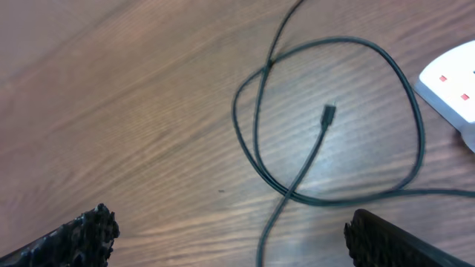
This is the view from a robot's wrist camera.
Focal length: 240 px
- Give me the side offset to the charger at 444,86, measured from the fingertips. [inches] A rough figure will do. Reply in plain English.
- Lining my fingers up with the charger at 444,86 takes a sideways move of 7in right.
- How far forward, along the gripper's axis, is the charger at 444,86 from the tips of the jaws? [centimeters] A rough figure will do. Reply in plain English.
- Looking down the gripper's axis, the fingertips are behind the charger at 444,86 by 13cm.
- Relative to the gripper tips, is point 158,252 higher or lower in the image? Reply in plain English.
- In the image, point 158,252 appears lower than the gripper tips.
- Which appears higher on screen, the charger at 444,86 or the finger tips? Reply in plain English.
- In the image, the charger at 444,86 appears higher than the finger tips.
